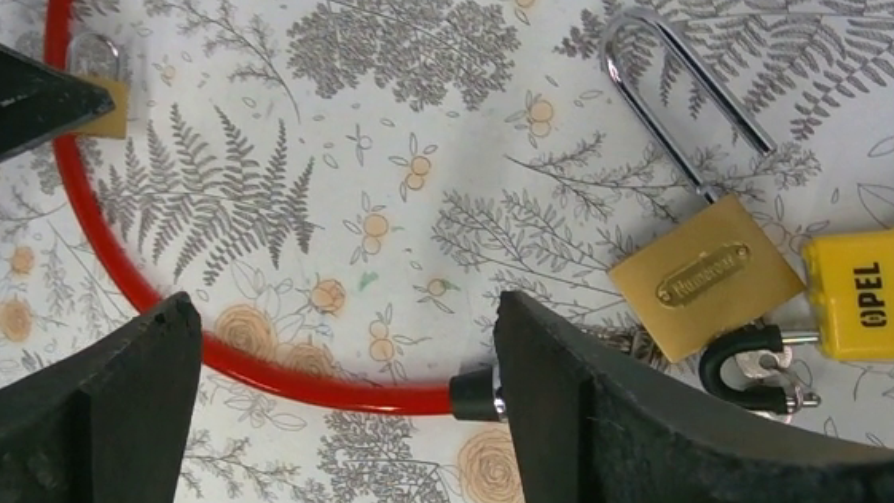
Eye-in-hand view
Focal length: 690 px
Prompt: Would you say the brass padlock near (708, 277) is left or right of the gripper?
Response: Right

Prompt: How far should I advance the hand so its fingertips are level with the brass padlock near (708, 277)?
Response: Around 7.2 centimeters

